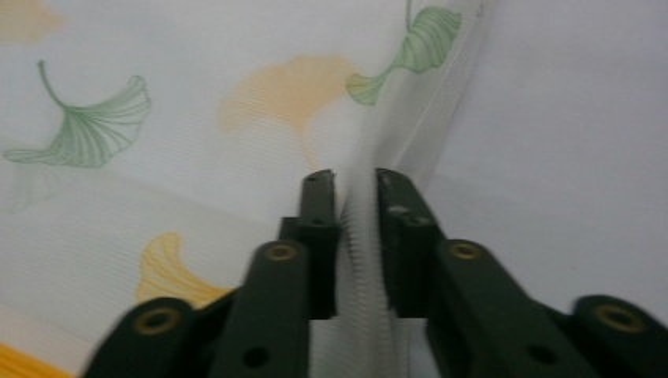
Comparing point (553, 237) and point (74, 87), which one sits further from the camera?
point (74, 87)

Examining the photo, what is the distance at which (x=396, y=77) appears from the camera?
13.4 cm

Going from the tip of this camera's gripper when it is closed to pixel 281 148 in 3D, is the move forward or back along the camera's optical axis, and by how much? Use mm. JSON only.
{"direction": "forward", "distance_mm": 31}

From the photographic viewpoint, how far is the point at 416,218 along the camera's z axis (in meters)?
0.077

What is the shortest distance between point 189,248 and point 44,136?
92 mm

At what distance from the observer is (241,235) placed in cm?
13.5

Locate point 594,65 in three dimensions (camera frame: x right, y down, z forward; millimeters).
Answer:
(104, -49, 135)

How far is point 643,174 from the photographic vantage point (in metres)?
0.120

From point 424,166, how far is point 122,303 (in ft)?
0.411

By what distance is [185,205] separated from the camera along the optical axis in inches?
5.52

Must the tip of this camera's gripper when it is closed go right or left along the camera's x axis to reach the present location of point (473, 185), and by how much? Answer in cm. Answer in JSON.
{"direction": "right", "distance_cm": 4.5}

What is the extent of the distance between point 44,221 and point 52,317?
0.041 m

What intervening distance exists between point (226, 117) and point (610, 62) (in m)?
0.158

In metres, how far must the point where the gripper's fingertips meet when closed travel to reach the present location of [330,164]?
0.024

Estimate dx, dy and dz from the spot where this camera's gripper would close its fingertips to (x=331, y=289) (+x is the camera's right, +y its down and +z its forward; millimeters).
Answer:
(-9, 17, -34)

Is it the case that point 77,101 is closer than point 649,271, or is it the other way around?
point 649,271

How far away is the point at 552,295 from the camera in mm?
117

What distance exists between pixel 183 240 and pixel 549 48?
0.552 ft

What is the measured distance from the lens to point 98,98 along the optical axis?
158mm

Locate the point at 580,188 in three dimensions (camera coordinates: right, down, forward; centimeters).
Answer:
(8.9, 0.0, 12.2)

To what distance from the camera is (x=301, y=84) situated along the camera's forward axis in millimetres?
151

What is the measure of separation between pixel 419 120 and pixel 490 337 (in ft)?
0.295

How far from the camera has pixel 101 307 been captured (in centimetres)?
13.1

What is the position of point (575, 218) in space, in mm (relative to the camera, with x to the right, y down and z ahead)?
(86, 10, 120)
